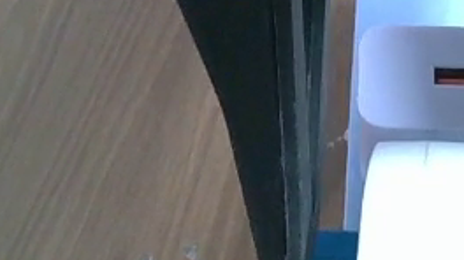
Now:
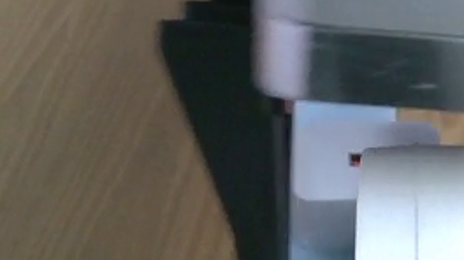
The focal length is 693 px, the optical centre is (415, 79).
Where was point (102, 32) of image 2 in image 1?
out of view
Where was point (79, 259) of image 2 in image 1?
[99, 191]
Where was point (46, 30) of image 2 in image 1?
out of view
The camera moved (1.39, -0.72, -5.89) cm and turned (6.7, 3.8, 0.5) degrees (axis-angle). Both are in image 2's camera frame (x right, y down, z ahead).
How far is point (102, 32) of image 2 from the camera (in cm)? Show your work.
Match in image 1: out of view, so can't triangulate
Depth by eye ≈ 35.1 cm
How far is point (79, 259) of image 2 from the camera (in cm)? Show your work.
Match in image 1: (99, 191)
Lens distortion: small
Without the rotation = (99, 191) rotated by (-6.7, -3.8, -0.5) degrees = (33, 285)
Disparity in x = 33 − 79 = -46 px
Pixels from centre = 33 − 415 = -382 px
Depth = (focal length × move right − pixels from centre × move ahead) / disparity = (693 × 1.39 − (-382) × (-5.89)) / (-46) = (963.27 − 2249.98) / (-46) = -1286.71 / (-46) = 28.0 cm
